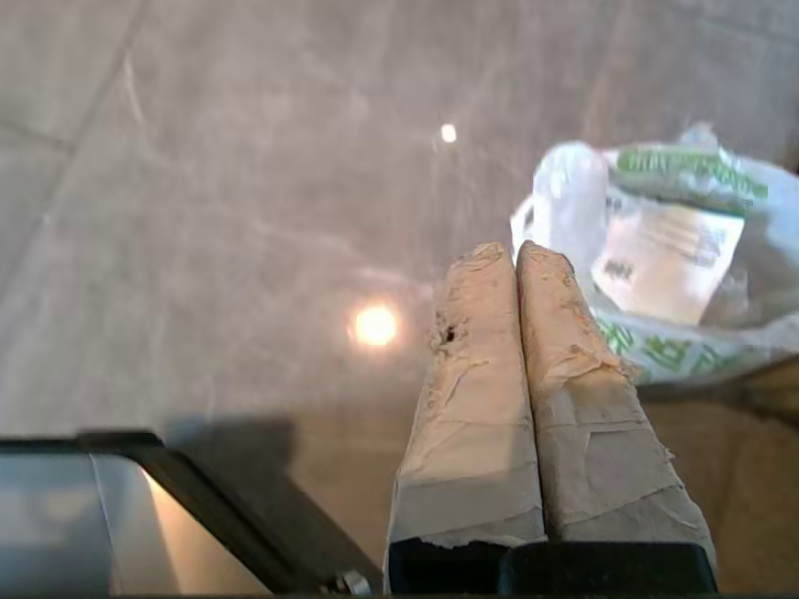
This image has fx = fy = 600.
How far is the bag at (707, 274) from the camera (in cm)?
48.7
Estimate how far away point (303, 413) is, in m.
0.628
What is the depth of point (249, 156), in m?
0.686
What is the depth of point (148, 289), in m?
0.655
